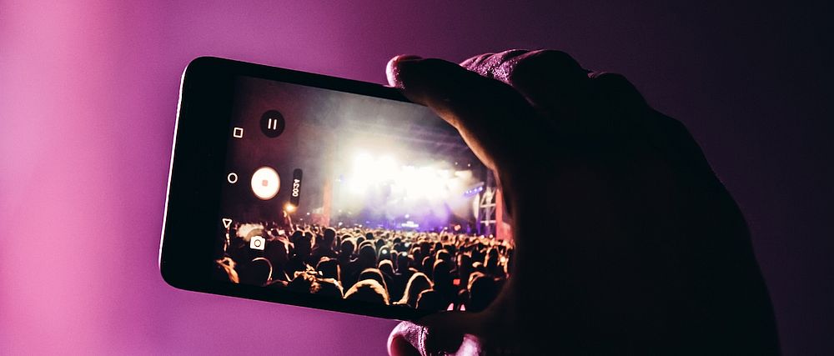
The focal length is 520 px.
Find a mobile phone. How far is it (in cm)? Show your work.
Location: (314, 192)
Endpoints: (172, 159), (489, 232)
Apparent span = √((489 − 172)² + (232 − 159)²) = 325 px
Real span ≈ 10.1 cm
Distance = focal length × real span / apparent span = 520 × 10.1 / 325 = 16.2 cm
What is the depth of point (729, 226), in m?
0.14
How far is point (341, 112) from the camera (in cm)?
16.3
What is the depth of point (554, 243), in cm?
12.7
